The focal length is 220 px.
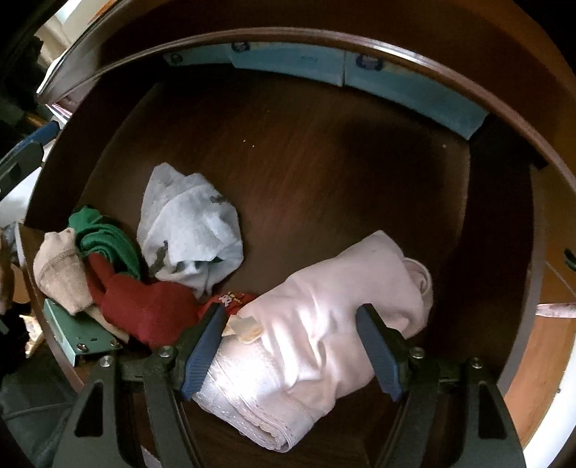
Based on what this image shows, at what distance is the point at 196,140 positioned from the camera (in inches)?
6.83

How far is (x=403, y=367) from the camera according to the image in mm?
62

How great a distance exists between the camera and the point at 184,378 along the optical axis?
0.192 feet

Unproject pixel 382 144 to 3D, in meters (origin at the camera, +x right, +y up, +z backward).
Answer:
(0.071, 0.068, -0.149)

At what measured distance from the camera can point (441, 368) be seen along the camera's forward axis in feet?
0.200

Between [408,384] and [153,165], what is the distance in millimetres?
240

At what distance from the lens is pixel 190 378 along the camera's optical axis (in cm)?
6.1

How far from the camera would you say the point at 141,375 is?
58mm

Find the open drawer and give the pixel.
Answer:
[324,151]

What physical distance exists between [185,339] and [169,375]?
19 millimetres

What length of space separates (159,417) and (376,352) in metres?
0.084

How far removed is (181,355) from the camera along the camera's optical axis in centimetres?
6.7

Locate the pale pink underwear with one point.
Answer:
[324,317]

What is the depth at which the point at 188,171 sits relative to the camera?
170 mm

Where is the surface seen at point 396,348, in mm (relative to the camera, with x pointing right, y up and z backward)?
(42, -44, -71)

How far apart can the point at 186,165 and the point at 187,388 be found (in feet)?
0.549
